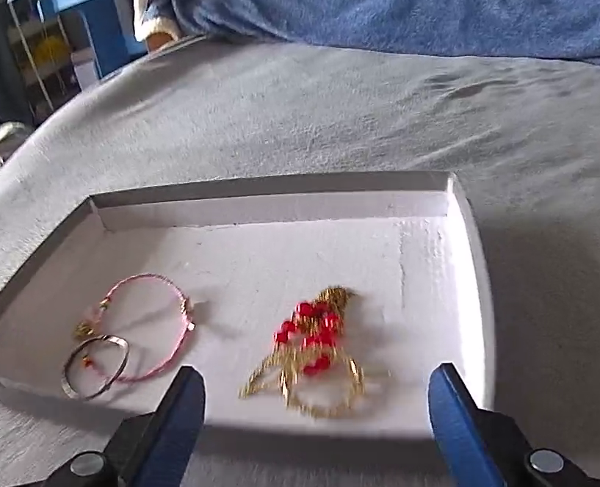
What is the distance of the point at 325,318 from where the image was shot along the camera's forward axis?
0.23 meters

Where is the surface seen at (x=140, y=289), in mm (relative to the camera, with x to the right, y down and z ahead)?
(-109, 30, 294)

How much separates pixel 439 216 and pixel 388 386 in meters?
0.14

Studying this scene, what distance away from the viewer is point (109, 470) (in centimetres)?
7.0

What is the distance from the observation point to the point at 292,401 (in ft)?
0.67

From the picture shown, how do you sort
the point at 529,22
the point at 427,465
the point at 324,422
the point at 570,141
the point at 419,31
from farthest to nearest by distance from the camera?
the point at 419,31 > the point at 529,22 > the point at 570,141 > the point at 324,422 > the point at 427,465

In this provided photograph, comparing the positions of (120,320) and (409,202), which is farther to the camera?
(409,202)

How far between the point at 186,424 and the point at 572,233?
284 millimetres

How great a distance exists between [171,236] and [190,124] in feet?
0.85

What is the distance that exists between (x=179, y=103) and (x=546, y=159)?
0.50 metres

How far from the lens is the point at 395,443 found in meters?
0.15

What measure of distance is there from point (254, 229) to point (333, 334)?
4.99 inches

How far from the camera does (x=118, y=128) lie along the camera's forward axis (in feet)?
1.94

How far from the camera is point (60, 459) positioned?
0.19 m

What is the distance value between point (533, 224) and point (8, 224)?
497mm

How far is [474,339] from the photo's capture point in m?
0.20

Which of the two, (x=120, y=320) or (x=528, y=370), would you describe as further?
(x=120, y=320)

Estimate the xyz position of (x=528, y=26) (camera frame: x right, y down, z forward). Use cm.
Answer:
(40.8, -39.9, 67.5)

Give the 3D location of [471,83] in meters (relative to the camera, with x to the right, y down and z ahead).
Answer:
(0.227, -0.217, 0.549)

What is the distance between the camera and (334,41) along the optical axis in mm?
838

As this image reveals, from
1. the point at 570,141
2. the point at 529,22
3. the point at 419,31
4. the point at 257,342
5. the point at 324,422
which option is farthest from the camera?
the point at 419,31

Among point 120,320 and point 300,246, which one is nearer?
point 120,320

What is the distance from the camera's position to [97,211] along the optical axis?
1.171 feet
